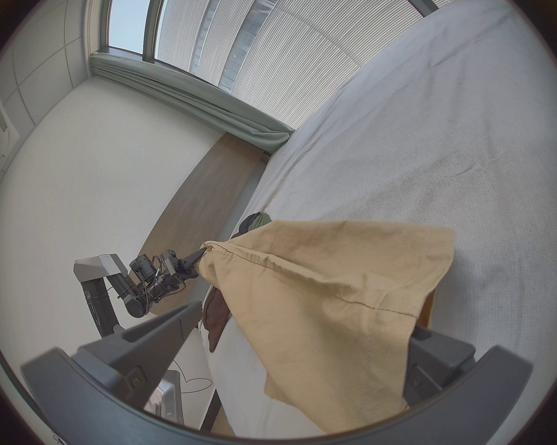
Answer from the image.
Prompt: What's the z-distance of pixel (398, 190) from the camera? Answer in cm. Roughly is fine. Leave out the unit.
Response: 17

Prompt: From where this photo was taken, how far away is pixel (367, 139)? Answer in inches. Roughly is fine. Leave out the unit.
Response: 11

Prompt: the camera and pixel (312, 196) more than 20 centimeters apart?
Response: yes

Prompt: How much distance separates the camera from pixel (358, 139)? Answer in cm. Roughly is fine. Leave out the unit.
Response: 32

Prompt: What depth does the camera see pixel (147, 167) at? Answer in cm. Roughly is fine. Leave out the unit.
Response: 92

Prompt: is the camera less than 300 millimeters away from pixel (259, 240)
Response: yes

